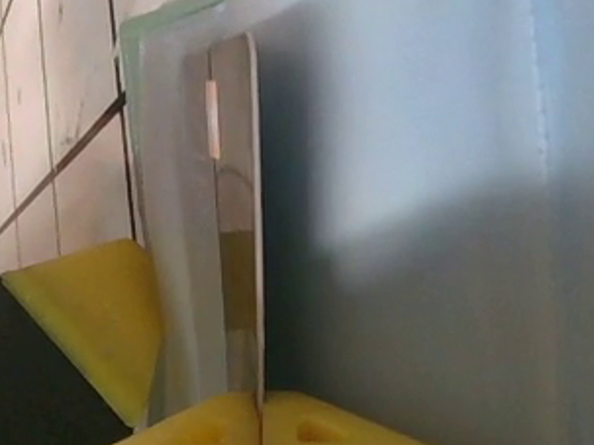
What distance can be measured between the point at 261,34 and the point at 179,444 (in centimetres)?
6.3

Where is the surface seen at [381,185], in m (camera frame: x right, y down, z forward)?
(0.010, -0.004, 0.092)

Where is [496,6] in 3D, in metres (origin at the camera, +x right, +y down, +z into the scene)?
(0.019, -0.021, 0.074)

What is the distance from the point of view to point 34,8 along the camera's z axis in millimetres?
307

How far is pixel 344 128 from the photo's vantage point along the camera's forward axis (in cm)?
9.8

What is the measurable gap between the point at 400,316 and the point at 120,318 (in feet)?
0.222

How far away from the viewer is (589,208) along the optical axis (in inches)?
2.64

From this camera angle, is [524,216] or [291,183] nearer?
[524,216]

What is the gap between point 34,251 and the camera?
13.33 inches

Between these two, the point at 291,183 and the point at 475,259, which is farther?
the point at 291,183

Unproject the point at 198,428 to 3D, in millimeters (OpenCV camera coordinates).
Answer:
(-10, 21, 83)

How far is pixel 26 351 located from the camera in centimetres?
12.7

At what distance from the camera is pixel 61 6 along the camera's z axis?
0.862ft

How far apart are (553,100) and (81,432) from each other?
0.311 feet

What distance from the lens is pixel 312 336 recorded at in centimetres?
10.8

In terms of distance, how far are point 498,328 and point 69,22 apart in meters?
0.217

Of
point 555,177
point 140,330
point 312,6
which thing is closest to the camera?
point 555,177

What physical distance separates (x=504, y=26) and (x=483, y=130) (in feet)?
0.033

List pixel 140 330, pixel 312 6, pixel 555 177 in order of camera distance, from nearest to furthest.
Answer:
1. pixel 555 177
2. pixel 312 6
3. pixel 140 330

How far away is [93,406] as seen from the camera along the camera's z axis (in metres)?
0.131

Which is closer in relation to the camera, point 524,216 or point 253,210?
point 524,216

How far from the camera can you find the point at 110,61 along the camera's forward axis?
0.692 feet
